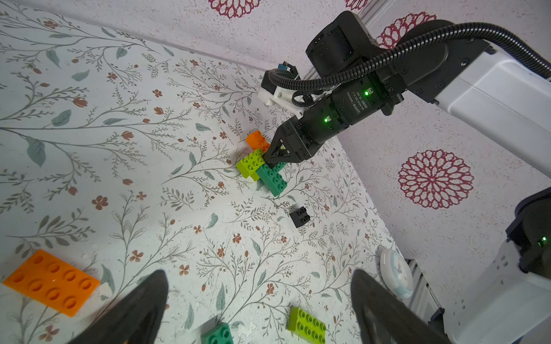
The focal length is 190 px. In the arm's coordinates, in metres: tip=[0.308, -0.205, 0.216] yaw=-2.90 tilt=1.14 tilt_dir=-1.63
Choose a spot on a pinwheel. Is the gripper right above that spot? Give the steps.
Pinwheel: pixel (270, 177)
Going straight down, the gripper lands at: (172, 296)
Offset right in the picture ~ 0.132 m
Offset up in the picture ~ 0.192 m
Picture right, in the arm's axes = (cos(yaw), sin(yaw)) = (cos(-2.90), sin(-2.90)) = (-0.971, -0.239)
Picture up, in the arm's axes = (-sin(yaw), cos(yaw)) = (0.239, -0.971)
Move = offset right * picture right + offset up * picture up = 0.132 * (-0.971, -0.239) + 0.192 * (0.239, -0.971) = (-0.082, -0.218) m
Target = tip + move = (0.308, -0.205) + (-0.082, -0.218) = (0.226, -0.423) m
Distance to move = sqrt((-0.082)**2 + (-0.218)**2) = 0.233 m
Lined up (within 0.02 m)? 0.233 >= 0.02, so no
